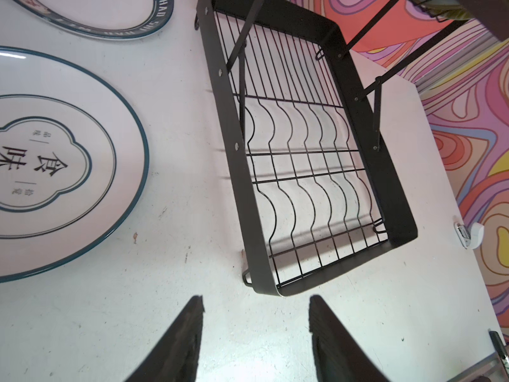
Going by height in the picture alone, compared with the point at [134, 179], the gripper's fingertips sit lower.
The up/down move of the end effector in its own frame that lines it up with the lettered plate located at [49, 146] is 2.7 cm up.
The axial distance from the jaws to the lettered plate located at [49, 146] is 14.8 cm.
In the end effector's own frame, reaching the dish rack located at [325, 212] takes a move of 11.1 cm to the right, 9.5 cm down and 22.0 cm forward.
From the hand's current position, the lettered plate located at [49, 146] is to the left.
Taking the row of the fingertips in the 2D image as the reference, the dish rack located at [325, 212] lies above it.
